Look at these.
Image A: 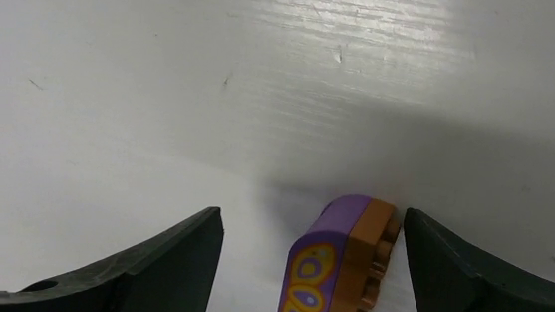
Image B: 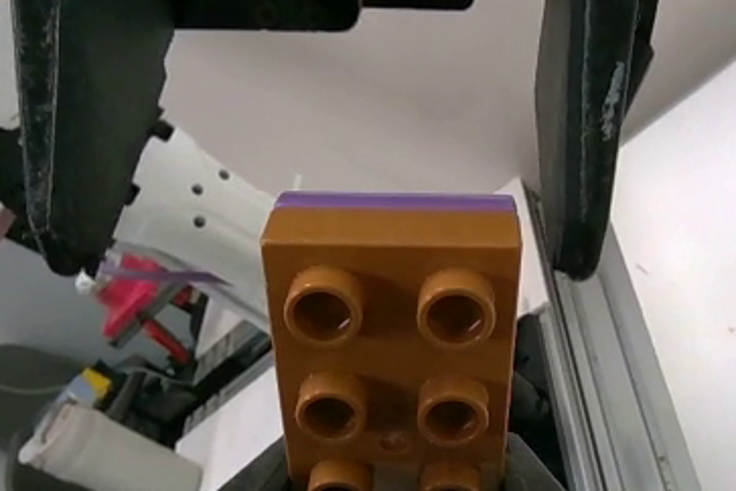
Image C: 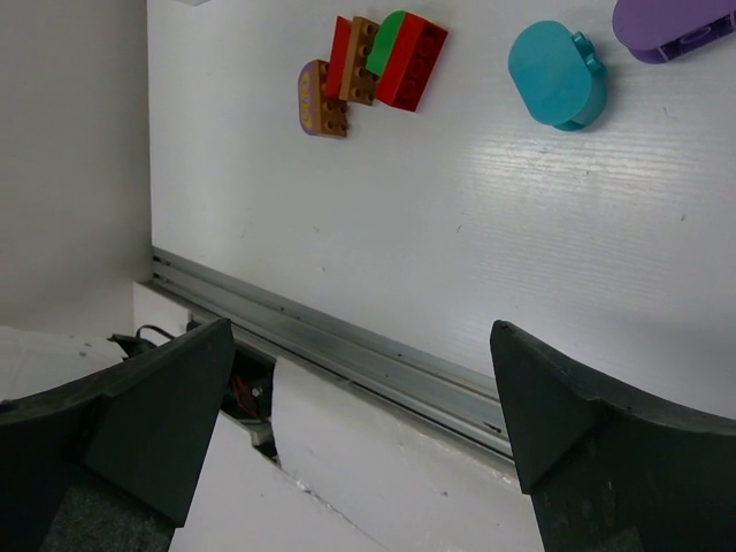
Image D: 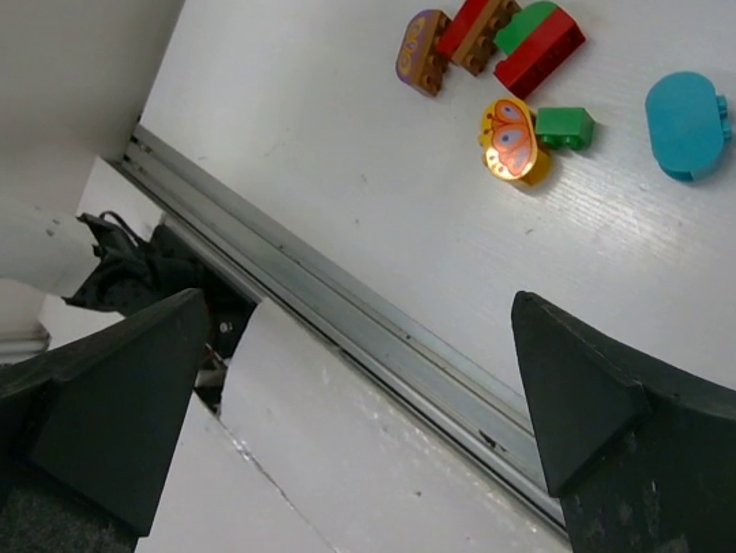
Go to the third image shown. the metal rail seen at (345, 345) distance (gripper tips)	31.3 centimetres
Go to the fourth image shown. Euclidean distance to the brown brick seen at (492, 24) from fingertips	32.8 centimetres
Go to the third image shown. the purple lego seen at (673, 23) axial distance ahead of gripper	15.6 centimetres
